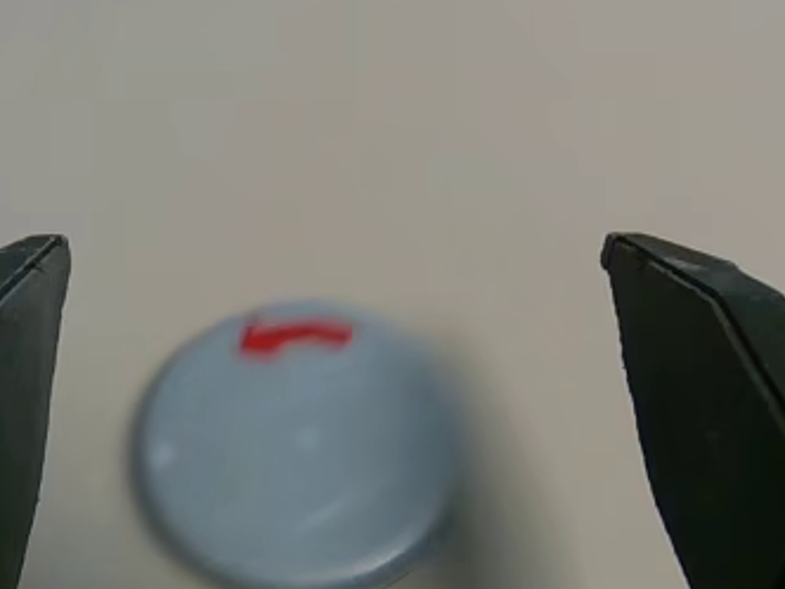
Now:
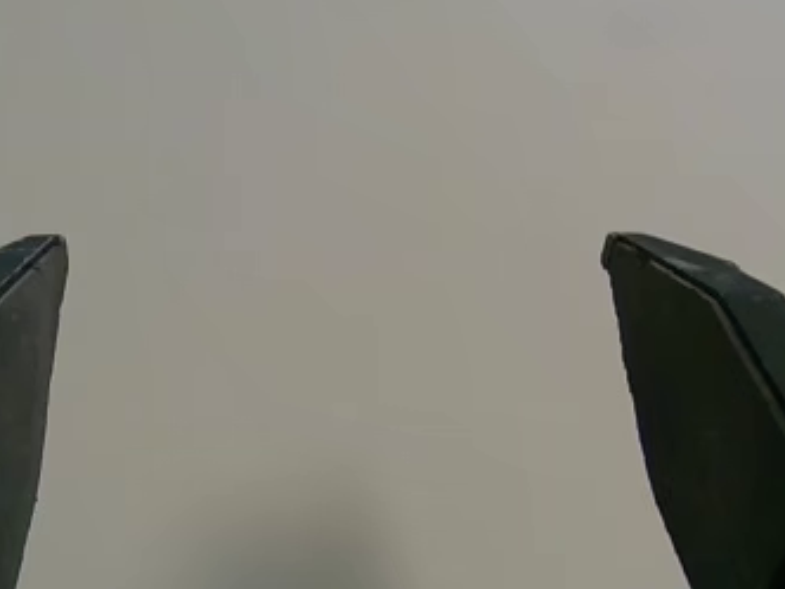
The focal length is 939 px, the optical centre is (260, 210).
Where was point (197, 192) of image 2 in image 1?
[737, 68]
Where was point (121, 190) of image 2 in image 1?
[631, 46]
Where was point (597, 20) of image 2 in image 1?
out of view
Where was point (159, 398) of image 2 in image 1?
hidden
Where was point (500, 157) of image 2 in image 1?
out of view
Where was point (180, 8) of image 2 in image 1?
out of view
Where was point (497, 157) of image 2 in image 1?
out of view
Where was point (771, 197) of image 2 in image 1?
out of view
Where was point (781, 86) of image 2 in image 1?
out of view
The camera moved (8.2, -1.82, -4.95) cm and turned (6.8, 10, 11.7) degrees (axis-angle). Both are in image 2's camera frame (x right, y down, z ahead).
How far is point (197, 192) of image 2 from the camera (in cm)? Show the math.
Match in image 1: (737, 68)
Lens distortion: small
Corrected for the turn = (737, 68) rotated by (-6.8, -10, -11.7) degrees = (517, 115)
Shift in x = 517 − 197 = 320 px
Pixels from centre = 517 − 260 = 257 px
Depth = (focal length × move right − pixels from centre × move ahead) ÷ shift = (939 × 8.2 − 257 × (-4.95)) ÷ 320 = (7699.8 − (-1272.15)) ÷ 320 = 8971.95 ÷ 320 = 28.0 cm
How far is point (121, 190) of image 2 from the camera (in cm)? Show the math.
Match in image 1: (631, 46)
Lens distortion: small
Corrected for the turn = (631, 46) rotated by (-6.8, -10, -11.7) degrees = (422, 113)
Shift in x = 422 − 121 = 301 px
Pixels from centre = 422 − 260 = 162 px
Depth = (focal length × move right − pixels from centre × move ahead) ÷ shift = (939 × 8.2 − 162 × (-4.95)) ÷ 301 = (7699.8 − (-801.9)) ÷ 301 = 8501.7 ÷ 301 = 28.2 cm
